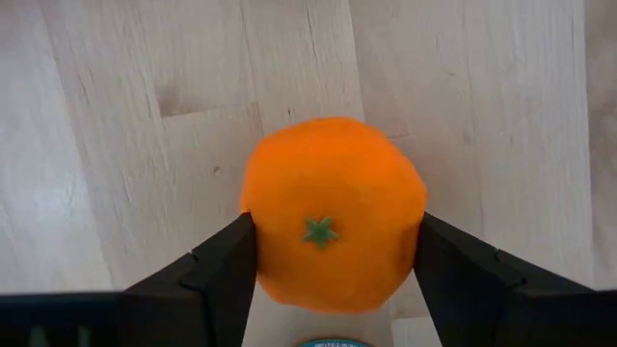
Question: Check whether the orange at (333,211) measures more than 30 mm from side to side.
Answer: Yes.

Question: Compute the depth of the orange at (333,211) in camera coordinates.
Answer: About 9.2 cm.

